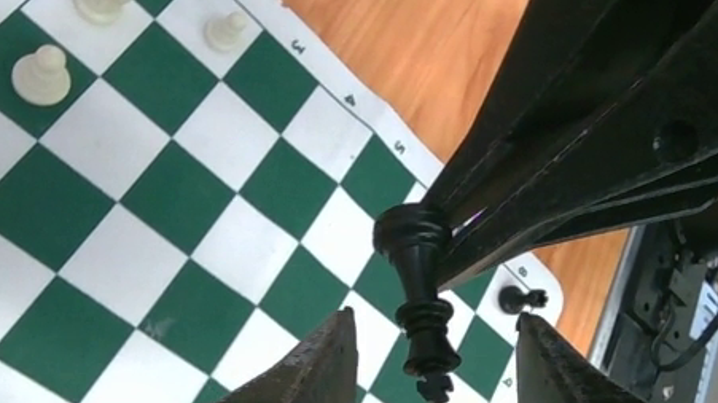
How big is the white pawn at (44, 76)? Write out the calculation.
True size ≈ 2.1 cm
Edges: (18, 91), (65, 66)
Size in pixels = √((65 − 18)² + (91 − 66)²) = 53 px
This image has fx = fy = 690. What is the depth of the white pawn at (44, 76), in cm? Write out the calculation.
Depth = focal length × true size / size in pixels = 690 × 2.1 / 53 = 27.3 cm
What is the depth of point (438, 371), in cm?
14.9
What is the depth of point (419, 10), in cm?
39.4
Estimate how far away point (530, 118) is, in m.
0.148
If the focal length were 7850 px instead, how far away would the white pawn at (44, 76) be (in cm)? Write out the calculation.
Depth = focal length × true size / size in pixels = 7850 × 2.1 / 53 = 311.0 cm
